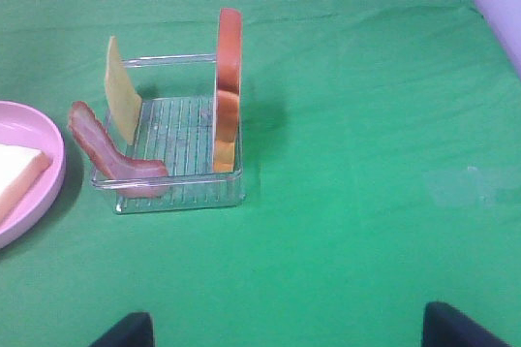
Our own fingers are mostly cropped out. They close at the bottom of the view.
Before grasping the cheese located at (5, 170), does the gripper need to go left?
yes
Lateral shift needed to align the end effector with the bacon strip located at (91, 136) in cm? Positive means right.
-16.0
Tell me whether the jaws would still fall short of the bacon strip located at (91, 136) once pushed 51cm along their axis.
no
